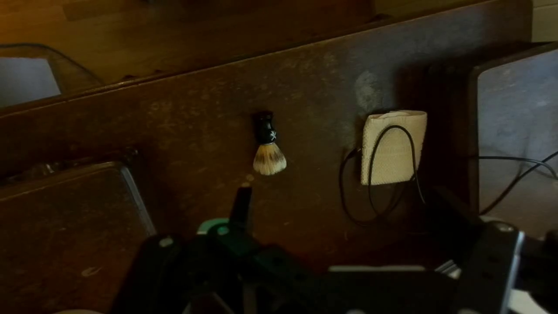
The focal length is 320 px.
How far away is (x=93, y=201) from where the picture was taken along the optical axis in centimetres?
41.5

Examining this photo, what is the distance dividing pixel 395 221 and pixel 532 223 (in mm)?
255

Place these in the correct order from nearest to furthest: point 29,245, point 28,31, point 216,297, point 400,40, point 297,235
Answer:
point 216,297
point 29,245
point 400,40
point 297,235
point 28,31

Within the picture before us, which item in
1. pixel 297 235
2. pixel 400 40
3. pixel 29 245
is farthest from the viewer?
pixel 297 235

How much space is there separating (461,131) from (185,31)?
2.652ft

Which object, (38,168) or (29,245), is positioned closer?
(29,245)

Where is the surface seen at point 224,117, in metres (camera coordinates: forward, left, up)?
(0.543, 0.093, 0.070)

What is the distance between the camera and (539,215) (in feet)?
2.056

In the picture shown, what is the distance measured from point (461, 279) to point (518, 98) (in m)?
0.574

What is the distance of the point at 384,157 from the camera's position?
1.958ft

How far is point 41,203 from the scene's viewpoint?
1.315 ft

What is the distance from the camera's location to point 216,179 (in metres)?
0.572

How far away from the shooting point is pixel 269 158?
1.781ft

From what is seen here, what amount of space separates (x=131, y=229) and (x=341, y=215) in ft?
1.277

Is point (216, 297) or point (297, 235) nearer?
point (216, 297)

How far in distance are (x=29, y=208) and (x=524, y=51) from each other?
2.448 feet

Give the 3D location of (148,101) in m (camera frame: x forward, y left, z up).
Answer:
(0.510, 0.210, 0.091)

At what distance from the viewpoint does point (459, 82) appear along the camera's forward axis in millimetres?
513

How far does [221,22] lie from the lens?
0.987m

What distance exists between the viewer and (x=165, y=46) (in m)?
0.969

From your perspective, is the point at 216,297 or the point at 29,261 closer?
the point at 216,297

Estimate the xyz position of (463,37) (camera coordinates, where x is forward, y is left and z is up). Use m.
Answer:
(0.589, -0.338, 0.224)

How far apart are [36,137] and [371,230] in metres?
0.621
